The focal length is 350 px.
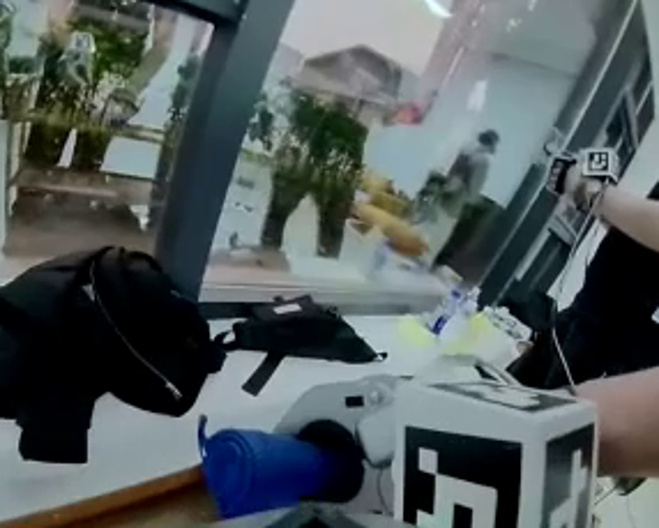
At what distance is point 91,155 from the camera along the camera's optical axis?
1.863 feet

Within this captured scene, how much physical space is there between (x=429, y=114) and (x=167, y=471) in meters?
1.120

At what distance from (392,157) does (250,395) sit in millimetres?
783

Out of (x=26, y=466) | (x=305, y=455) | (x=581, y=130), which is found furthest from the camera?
(x=581, y=130)

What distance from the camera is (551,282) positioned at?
2.208 metres

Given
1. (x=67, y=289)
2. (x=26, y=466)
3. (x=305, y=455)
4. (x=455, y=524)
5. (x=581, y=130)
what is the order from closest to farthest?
(x=455, y=524), (x=305, y=455), (x=26, y=466), (x=67, y=289), (x=581, y=130)

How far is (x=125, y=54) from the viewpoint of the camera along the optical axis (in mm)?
515

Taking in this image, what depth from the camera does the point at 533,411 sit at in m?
0.094

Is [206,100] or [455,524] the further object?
[206,100]

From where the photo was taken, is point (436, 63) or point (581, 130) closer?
point (436, 63)

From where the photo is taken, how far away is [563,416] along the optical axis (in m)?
0.095

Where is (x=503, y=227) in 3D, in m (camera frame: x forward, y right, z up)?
(1.717, 0.879, 0.210)

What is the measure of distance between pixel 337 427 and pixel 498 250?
181.5cm

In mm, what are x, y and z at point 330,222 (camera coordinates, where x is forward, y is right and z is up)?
(1042, 4, 123)

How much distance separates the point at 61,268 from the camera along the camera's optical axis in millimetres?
470

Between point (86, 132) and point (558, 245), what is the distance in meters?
2.396

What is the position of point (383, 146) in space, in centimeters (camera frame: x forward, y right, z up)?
(100.3, 15.4, 33.8)

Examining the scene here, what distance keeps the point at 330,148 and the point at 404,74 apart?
0.941 ft

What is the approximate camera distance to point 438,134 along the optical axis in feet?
3.655

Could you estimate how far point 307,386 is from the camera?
2.443 feet

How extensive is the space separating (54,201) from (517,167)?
5.606ft

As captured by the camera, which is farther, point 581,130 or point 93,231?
point 581,130

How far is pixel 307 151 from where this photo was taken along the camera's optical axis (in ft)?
2.826
